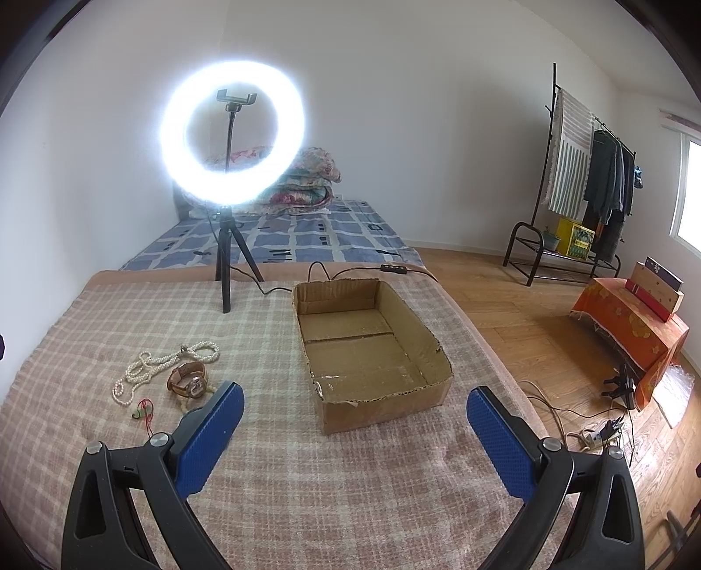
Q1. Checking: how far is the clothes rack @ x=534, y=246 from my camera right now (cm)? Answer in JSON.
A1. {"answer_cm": 158.7}

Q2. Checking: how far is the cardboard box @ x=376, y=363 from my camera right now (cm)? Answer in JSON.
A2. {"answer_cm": 39.4}

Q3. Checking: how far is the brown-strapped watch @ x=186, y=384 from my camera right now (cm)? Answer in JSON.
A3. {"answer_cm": 31.6}

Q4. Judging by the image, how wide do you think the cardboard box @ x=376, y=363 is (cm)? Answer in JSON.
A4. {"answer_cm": 18.5}

